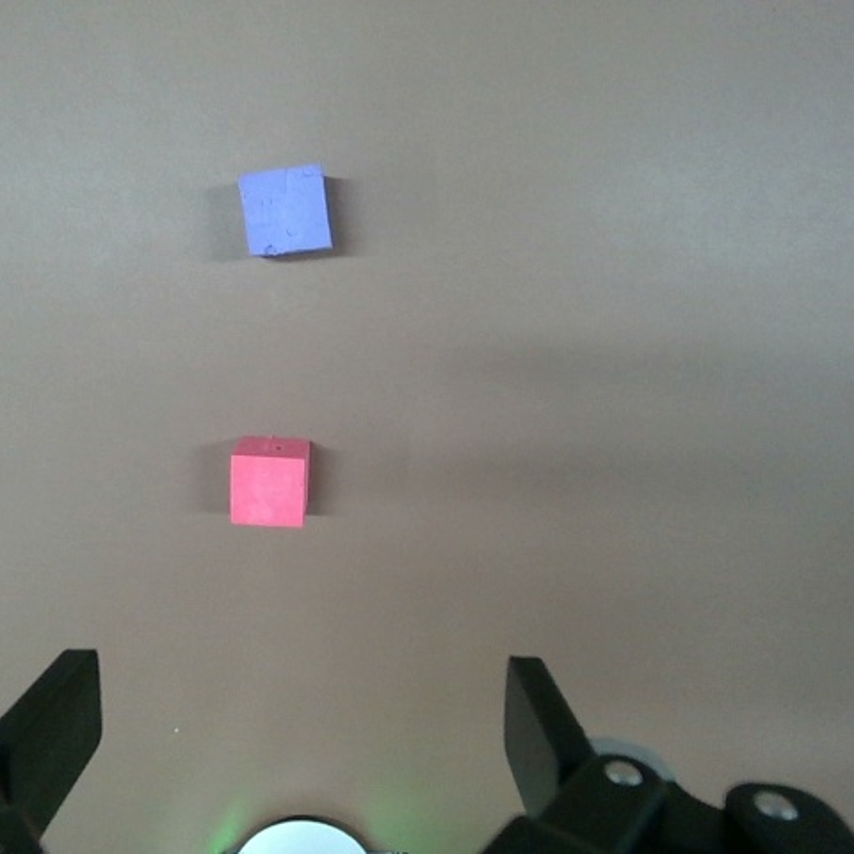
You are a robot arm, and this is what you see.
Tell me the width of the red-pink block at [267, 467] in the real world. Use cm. 6.2
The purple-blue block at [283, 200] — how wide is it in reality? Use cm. 6.2
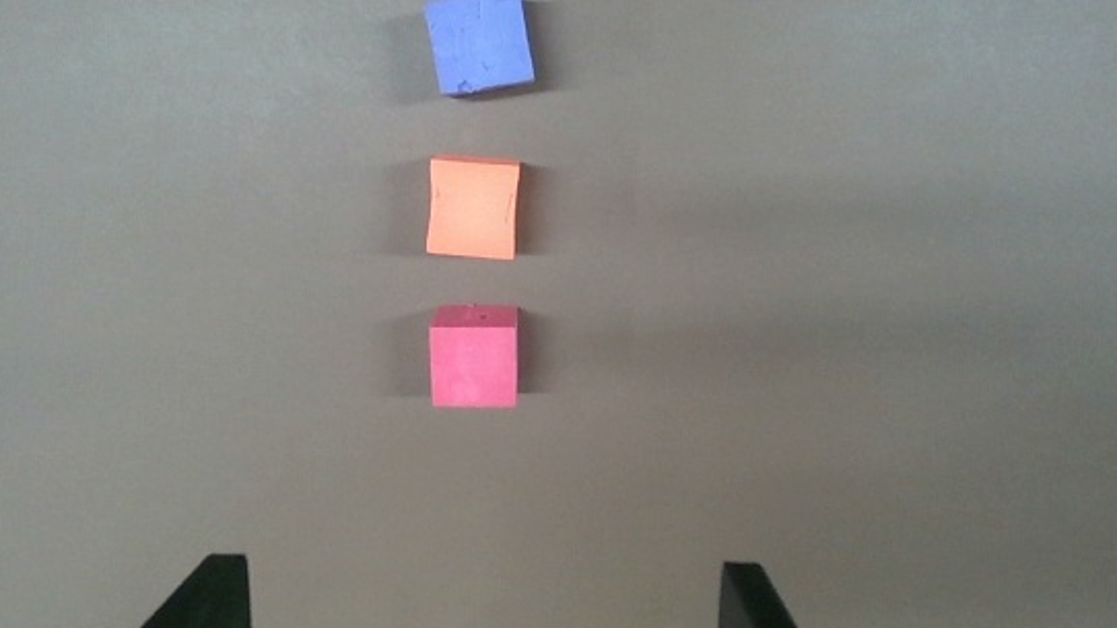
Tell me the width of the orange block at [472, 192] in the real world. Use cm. 5.5
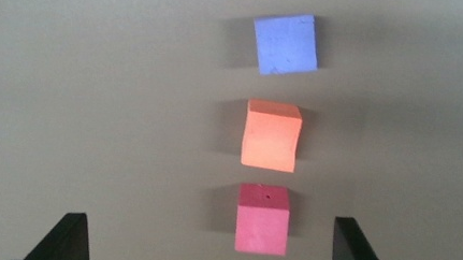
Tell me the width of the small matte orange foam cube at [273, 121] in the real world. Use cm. 5.8
